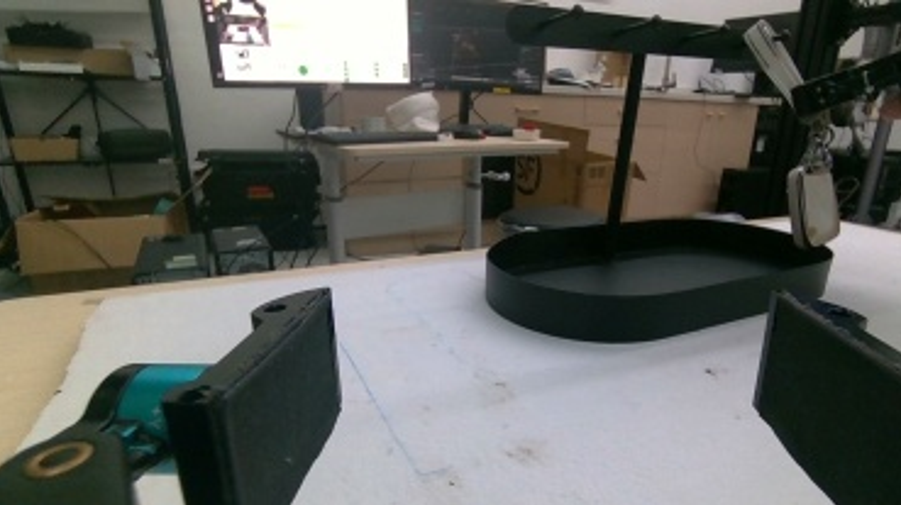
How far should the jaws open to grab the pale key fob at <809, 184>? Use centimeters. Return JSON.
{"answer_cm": 3.7}
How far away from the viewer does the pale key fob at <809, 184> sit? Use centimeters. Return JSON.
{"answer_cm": 42.7}
